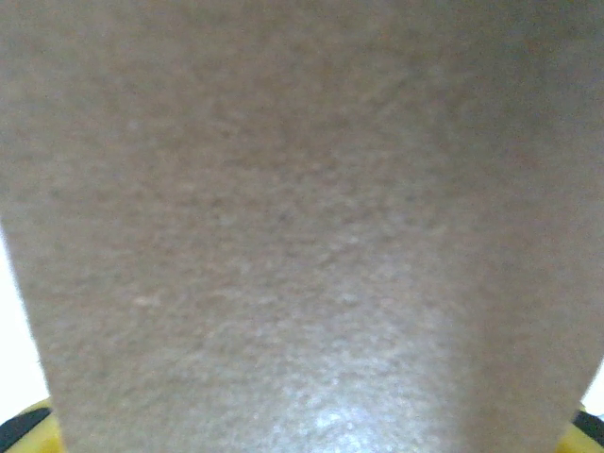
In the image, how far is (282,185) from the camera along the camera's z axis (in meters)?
0.04

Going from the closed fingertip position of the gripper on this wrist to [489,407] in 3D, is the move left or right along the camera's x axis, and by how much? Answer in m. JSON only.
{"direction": "right", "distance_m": 0.024}

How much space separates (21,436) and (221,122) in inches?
2.26

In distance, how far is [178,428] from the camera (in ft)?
0.16

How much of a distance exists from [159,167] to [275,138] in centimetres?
1.3

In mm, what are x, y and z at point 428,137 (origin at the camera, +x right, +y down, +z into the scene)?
(14, -10, 39)

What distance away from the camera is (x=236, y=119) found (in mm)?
39

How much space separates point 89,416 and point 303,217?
0.04 m

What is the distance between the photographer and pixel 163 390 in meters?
0.05

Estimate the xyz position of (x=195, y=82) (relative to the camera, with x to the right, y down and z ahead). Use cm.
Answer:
(-1.0, -1.5, 3.8)

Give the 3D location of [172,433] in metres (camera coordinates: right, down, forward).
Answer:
(-0.016, 0.027, 0.048)

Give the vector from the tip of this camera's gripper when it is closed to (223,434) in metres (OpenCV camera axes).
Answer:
(-0.010, -0.008, -0.045)

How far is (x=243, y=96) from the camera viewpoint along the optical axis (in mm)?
38

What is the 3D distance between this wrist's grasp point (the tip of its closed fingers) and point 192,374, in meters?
0.05

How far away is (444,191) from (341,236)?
0.040 feet

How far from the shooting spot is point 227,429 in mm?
48

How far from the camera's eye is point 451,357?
45 millimetres

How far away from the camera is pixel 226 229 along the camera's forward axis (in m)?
0.04

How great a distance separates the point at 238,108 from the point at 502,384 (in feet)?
0.15

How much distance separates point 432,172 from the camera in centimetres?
4.0
